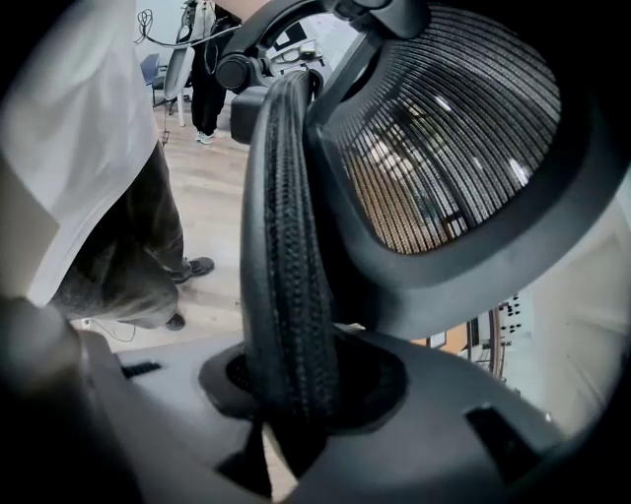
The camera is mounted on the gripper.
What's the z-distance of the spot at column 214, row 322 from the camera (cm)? It's roughly 78.1 centimeters from the lens.
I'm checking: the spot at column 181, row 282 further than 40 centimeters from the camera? yes
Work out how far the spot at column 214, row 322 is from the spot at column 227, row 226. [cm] Estimated: 68.9 centimeters.
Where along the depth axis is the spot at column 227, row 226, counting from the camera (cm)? Roughly 104.7 centimeters.
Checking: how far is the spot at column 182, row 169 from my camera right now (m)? Close to 1.019 meters.
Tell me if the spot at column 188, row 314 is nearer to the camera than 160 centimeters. yes
